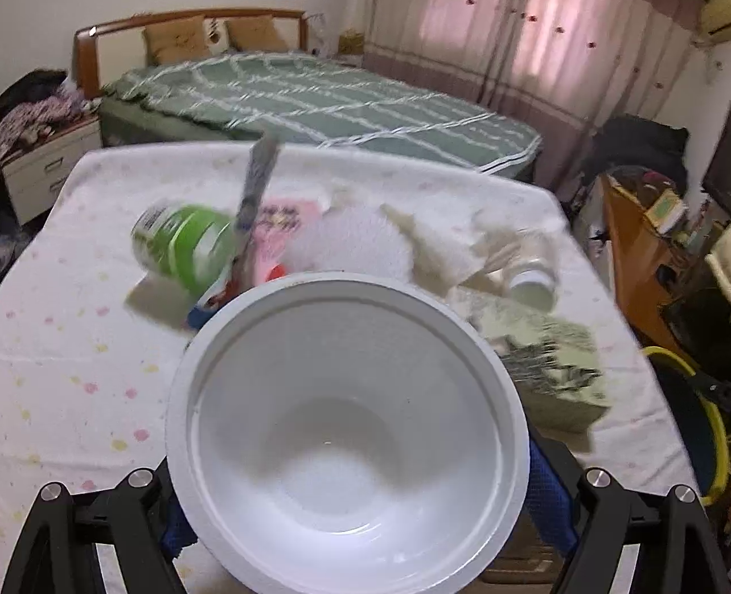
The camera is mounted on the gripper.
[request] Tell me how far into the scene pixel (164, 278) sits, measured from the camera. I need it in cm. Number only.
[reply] 21.8
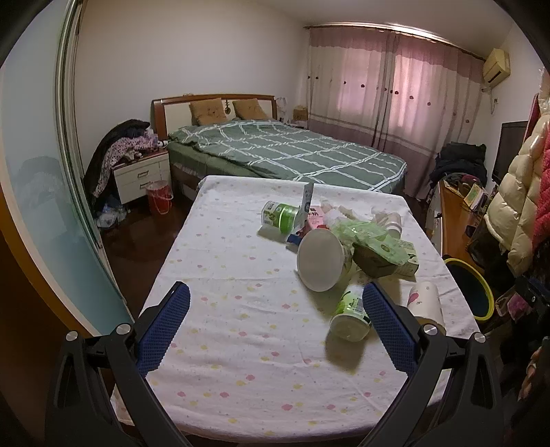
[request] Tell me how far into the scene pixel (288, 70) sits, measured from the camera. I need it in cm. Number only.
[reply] 290.0
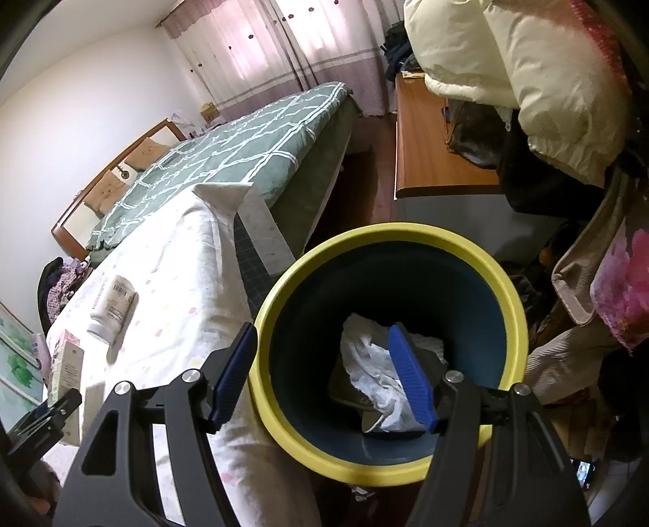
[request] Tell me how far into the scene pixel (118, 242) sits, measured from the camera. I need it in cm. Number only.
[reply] 115.0
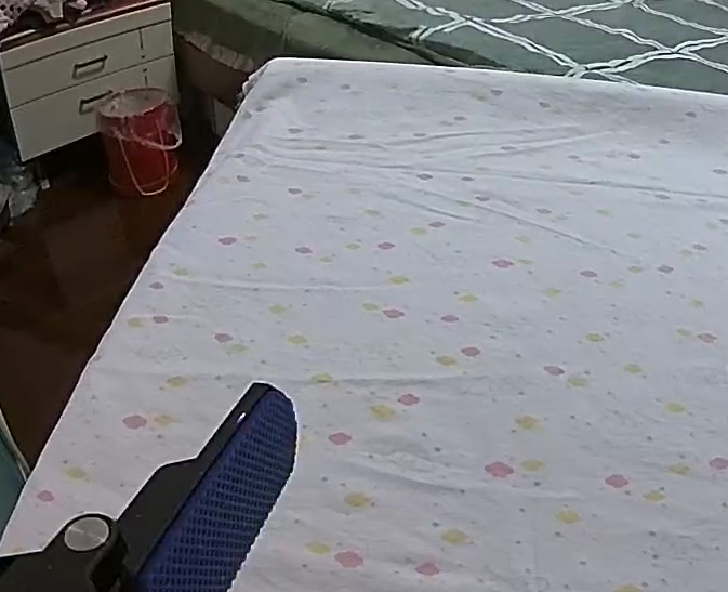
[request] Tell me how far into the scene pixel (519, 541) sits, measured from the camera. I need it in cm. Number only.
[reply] 25.1
